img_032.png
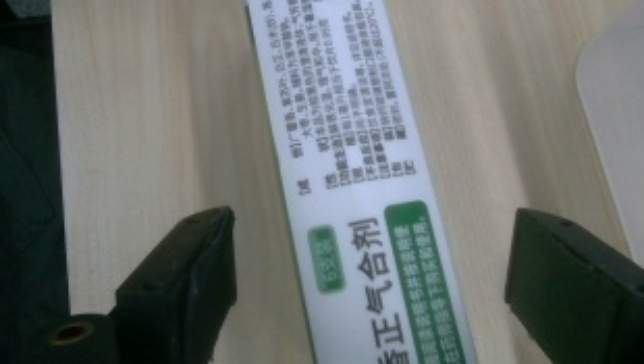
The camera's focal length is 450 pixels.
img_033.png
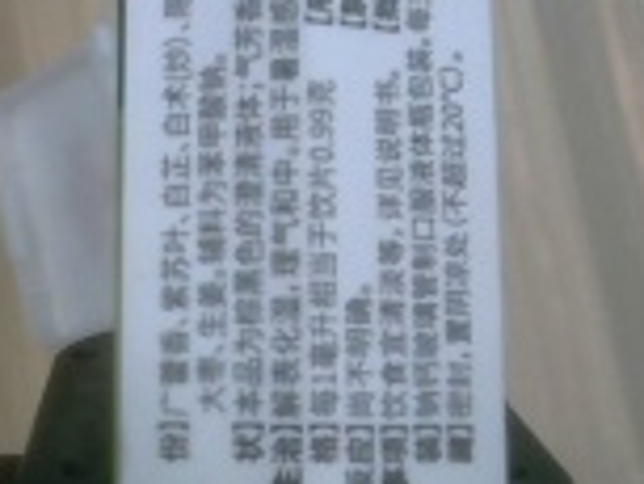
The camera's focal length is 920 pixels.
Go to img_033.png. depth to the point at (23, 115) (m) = 0.23
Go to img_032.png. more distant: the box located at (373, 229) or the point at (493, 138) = point at (493, 138)
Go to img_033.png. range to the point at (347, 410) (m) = 0.07
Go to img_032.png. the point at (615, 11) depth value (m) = 0.20
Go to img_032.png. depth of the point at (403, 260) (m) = 0.08
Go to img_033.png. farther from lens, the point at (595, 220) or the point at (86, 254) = point at (595, 220)
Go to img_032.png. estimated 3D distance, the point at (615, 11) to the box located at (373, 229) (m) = 0.19
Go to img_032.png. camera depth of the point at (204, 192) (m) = 0.17
